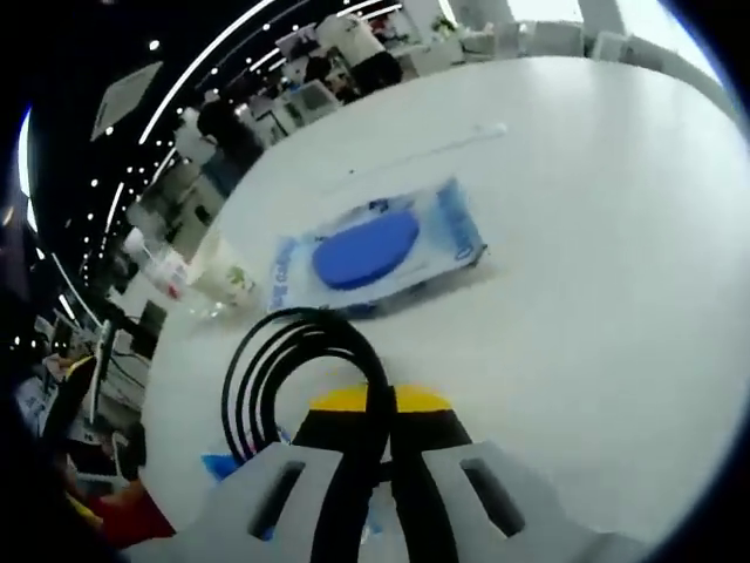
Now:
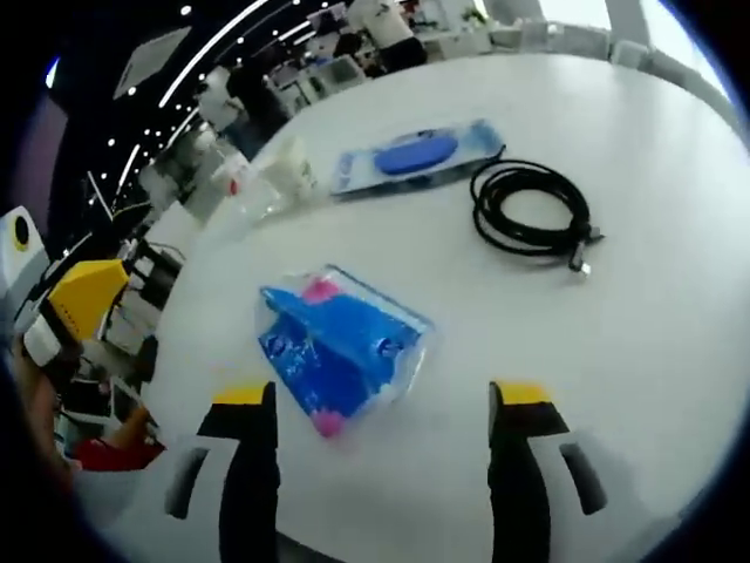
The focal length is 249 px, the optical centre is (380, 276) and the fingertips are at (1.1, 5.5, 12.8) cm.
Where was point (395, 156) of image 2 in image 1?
[337, 254]
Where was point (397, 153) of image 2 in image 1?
[341, 246]
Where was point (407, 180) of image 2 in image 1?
[347, 306]
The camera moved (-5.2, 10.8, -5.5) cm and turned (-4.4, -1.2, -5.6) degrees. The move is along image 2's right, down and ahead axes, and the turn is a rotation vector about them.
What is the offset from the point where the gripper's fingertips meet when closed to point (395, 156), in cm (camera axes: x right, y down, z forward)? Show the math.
Same point in image 1: (337, 254)
Lens distortion: too large to triangulate
Estimated depth ≈ 28.7 cm
Right of the camera ≈ 1.8 cm
Down from the camera ≈ -15.1 cm
Offset = (right, down, depth) − fingertips = (1.8, -15.1, 28.7) − (1.1, 5.5, 12.8) = (0.7, -20.6, 15.9) cm
Between the fingers? no
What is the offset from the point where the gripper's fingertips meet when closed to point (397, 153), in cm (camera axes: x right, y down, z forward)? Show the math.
Same point in image 1: (341, 246)
Lens distortion: too large to triangulate
Estimated depth ≈ 29.1 cm
Right of the camera ≈ 2.2 cm
Down from the camera ≈ -15.9 cm
Offset = (right, down, depth) − fingertips = (2.2, -15.9, 29.1) − (1.1, 5.5, 12.8) = (1.1, -21.4, 16.3) cm
Between the fingers? no
